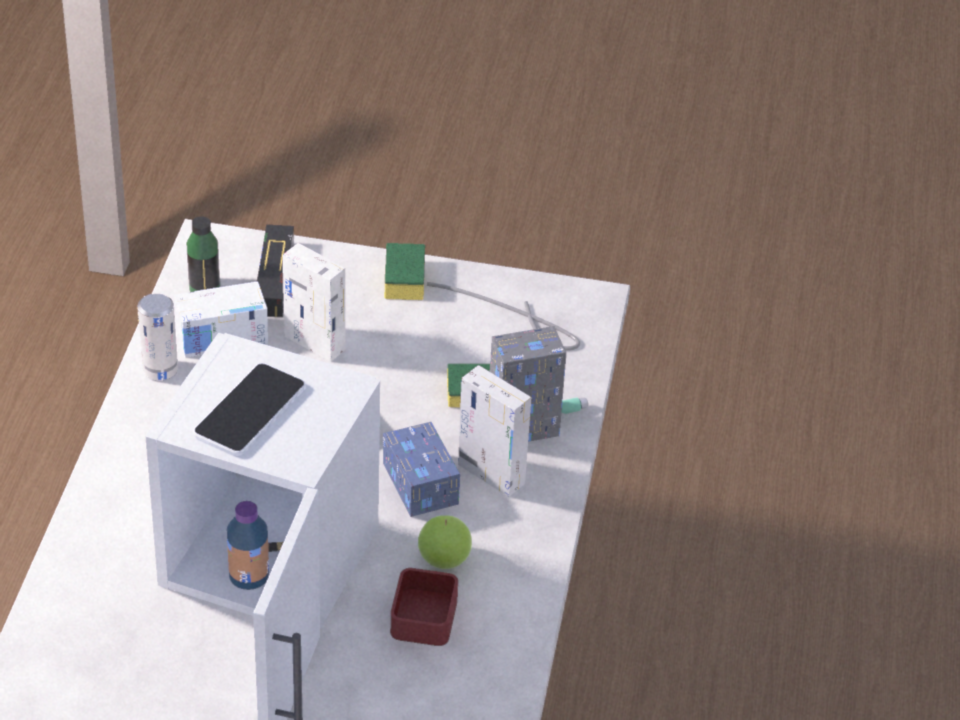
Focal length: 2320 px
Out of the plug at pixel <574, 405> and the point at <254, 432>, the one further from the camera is the plug at pixel <574, 405>.
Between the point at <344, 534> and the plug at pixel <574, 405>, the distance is 0.49 m.
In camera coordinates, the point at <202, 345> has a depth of 3.50 m.
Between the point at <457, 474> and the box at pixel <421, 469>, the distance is 0.05 m.
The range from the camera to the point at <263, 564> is 3.13 m.
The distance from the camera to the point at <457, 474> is 3.26 m.
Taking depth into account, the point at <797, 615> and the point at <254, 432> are 1.47 m apart.
